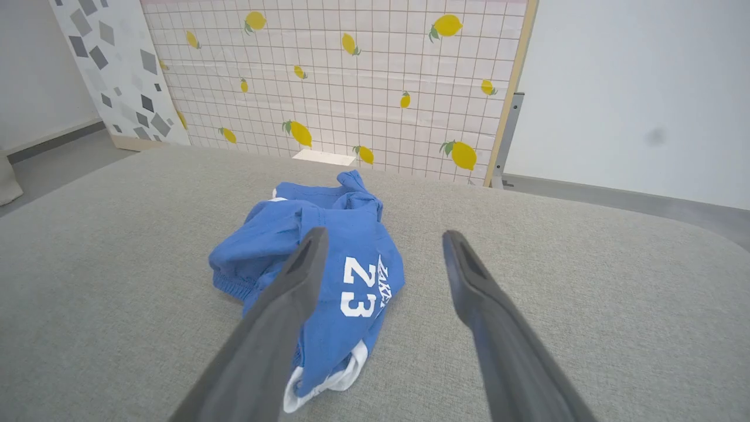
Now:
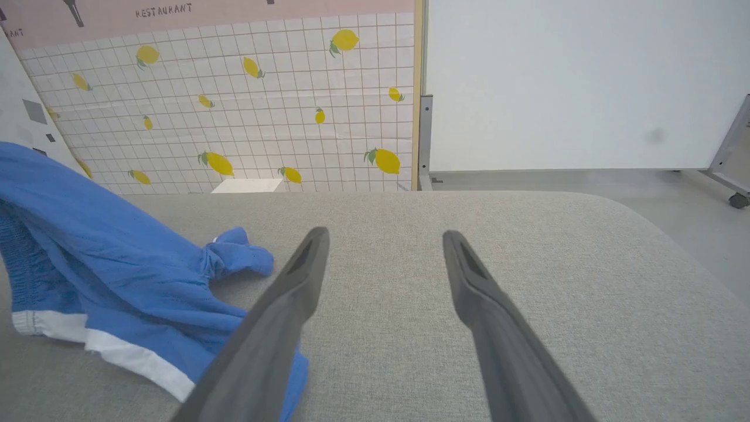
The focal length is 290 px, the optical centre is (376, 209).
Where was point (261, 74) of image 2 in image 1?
[357, 51]
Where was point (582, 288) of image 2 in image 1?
[697, 322]
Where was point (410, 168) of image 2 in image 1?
[486, 166]
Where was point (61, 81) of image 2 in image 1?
[175, 37]
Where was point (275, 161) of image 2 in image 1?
[352, 139]
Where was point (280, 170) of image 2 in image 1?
[355, 148]
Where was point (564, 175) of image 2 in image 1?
[654, 201]
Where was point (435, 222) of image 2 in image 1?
[534, 225]
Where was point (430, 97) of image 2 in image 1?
[521, 95]
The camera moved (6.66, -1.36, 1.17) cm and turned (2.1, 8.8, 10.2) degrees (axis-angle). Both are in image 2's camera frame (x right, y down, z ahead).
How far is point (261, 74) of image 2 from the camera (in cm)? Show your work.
In image 1: (357, 51)
Lens distortion: small
Corrected for the turn = (357, 51) rotated by (-2.1, -8.8, -10.2) degrees = (285, 70)
Parallax in x = 285 - 261 = 24 px
Pixels from centre = 285 - 376 = -91 px
Depth = (focal length * move right - pixels from centre * move ahead) / parallax = (290 * 6.66 - (-91) * 1.17) / 24 = (1931.4 - (-106.47)) / 24 = 2037.87 / 24 = 84.9 cm
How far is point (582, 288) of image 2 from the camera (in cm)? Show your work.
In image 1: (697, 322)
Lens distortion: too large to triangulate
Depth: about 28.7 cm
